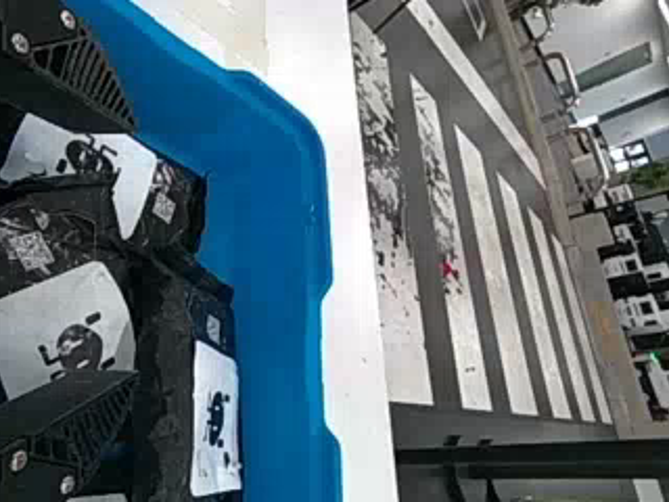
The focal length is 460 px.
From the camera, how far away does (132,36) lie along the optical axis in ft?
0.739

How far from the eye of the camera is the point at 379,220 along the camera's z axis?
2.198 meters

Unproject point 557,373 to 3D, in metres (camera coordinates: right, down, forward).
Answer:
(1.893, 1.048, 4.027)

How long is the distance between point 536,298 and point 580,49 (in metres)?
4.517

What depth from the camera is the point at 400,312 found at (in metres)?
2.097

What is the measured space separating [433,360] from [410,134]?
1431 mm

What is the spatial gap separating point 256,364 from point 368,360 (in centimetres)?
17.8

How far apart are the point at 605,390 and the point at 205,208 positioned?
629.3cm

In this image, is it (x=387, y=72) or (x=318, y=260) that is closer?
(x=318, y=260)

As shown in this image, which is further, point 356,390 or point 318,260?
point 356,390

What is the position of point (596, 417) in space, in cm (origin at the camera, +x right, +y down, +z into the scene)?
(261.6, 166.9, 474.2)

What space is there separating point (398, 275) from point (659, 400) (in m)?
6.166

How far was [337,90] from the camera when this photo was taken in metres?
0.535

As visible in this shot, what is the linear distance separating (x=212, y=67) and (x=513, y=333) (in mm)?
3456

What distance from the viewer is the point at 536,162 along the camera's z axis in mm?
6270

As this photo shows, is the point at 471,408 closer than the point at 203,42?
No

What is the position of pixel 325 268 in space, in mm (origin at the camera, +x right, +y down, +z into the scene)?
(-7, 11, 281)

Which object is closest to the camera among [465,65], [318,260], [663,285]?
[318,260]

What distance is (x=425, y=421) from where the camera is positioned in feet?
6.550

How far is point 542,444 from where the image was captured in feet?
4.155

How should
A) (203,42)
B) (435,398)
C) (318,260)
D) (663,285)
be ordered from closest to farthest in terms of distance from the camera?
(318,260) → (203,42) → (435,398) → (663,285)

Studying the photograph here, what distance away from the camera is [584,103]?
698.2 centimetres

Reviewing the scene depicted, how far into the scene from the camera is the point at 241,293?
28.7cm
